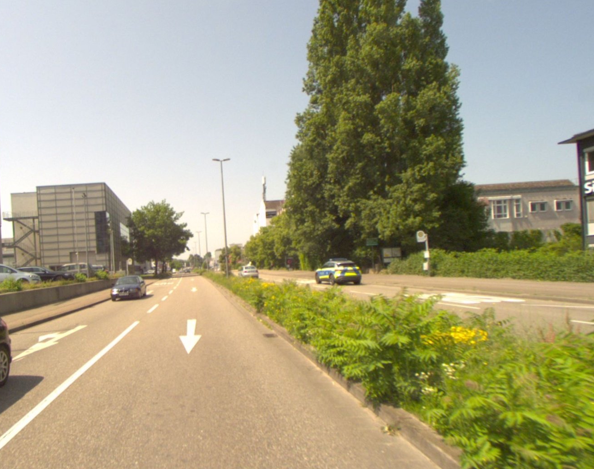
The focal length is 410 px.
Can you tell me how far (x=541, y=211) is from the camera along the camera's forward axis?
68.7 metres

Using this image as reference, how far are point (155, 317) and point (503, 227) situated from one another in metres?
62.8

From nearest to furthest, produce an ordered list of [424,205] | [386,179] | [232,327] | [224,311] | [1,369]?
[1,369] → [232,327] → [224,311] → [424,205] → [386,179]

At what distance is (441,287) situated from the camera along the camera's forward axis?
23.4 m

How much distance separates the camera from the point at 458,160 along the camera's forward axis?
37495mm

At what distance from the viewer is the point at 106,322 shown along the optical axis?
12.2m

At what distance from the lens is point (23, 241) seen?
59445mm

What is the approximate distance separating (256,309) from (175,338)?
3.33 meters

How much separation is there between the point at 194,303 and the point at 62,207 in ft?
170

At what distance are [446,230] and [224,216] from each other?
18797 mm

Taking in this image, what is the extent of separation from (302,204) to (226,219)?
996 centimetres

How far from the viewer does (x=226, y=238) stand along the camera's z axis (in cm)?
3347

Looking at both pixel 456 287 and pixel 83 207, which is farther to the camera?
pixel 83 207

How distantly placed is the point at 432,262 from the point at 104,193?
49080 mm

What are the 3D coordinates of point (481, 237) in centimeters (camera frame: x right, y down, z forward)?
(1733, 61, 4737)

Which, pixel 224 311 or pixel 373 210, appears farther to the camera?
pixel 373 210

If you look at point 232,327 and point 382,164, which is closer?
point 232,327

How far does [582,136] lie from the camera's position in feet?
120

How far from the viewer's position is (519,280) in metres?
24.2

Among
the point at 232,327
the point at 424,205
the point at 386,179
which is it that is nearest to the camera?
the point at 232,327

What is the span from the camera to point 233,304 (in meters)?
17.4

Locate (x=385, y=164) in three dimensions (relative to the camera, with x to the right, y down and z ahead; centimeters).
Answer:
(749, -644, 4292)

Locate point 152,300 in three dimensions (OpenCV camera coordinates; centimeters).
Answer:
(-786, 355, 2101)
